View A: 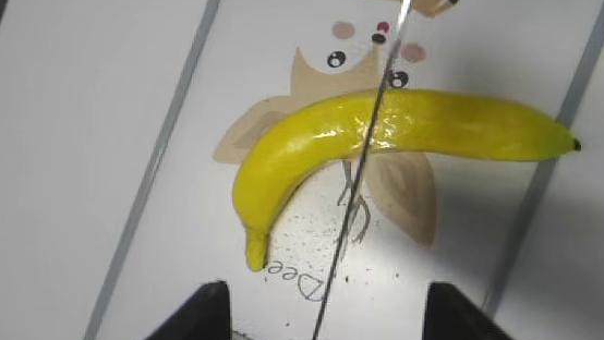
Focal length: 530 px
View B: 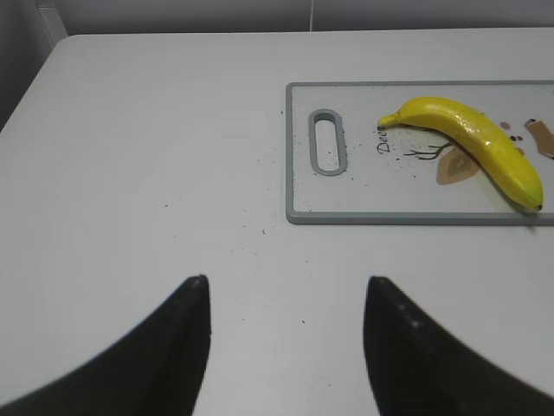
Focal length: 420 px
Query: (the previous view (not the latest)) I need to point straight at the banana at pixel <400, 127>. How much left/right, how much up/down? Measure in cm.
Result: 4.0 to the right and 0.4 up
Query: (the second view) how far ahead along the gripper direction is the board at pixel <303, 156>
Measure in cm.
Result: 35.7
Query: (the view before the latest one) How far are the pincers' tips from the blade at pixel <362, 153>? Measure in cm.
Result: 17.0
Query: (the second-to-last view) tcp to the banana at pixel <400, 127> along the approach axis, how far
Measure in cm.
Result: 16.2
